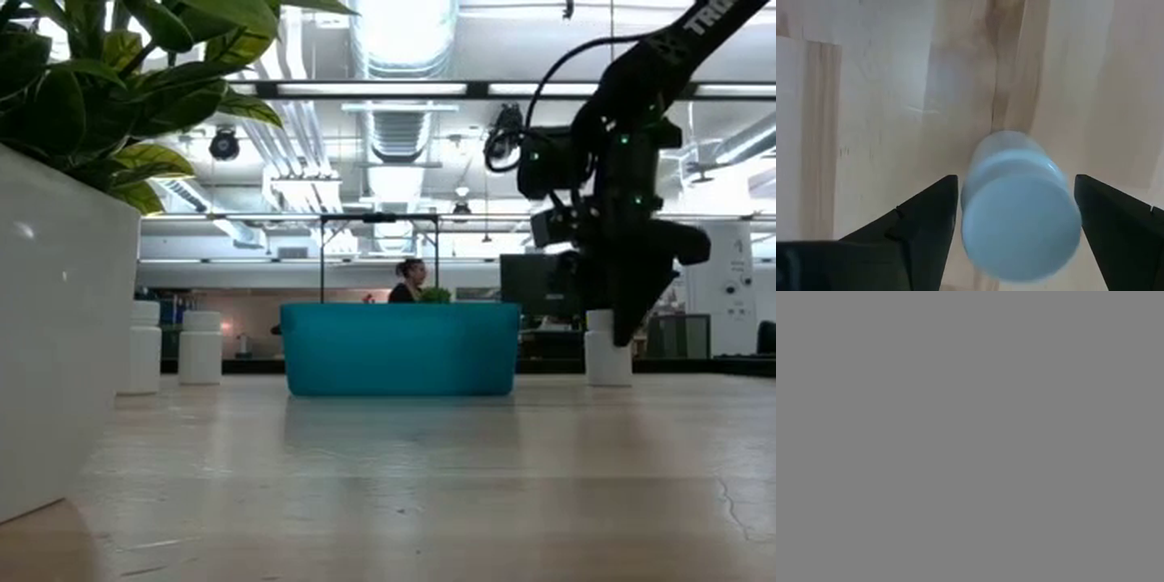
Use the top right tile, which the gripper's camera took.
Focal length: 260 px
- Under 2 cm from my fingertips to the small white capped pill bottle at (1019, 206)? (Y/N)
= N
